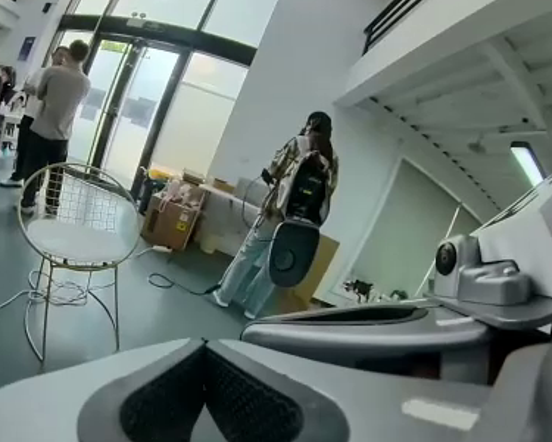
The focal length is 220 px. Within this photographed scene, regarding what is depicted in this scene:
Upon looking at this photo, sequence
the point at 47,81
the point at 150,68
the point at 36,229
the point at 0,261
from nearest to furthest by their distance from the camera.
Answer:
the point at 36,229
the point at 0,261
the point at 47,81
the point at 150,68

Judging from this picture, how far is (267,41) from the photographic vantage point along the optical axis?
101.36 inches

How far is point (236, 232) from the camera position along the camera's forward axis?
2.59 meters

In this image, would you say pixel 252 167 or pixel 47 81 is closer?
pixel 47 81

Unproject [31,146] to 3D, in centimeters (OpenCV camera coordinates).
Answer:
(-210.4, -74.5, 116.2)

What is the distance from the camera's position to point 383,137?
9.927ft

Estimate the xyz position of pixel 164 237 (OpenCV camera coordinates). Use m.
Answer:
(-1.100, 0.167, 2.015)

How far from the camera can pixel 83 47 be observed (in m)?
1.18

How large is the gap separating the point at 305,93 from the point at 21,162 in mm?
3444

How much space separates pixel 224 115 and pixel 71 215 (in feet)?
7.61

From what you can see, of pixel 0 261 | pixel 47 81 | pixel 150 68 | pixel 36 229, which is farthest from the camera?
pixel 150 68

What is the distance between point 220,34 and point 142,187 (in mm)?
2503

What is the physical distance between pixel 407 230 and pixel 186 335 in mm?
3423

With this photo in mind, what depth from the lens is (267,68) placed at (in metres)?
2.63

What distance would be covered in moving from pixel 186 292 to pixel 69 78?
6.976 feet

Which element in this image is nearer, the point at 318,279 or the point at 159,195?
the point at 159,195

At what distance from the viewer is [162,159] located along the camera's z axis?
2788 millimetres

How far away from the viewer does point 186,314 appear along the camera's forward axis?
4.264 ft

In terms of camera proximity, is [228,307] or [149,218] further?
[149,218]

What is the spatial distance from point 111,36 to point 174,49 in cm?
112.6

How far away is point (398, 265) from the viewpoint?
3.50 m

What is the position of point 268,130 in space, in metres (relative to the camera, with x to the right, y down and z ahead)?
(-0.054, -1.126, 2.739)

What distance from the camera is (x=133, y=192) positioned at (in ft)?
8.89
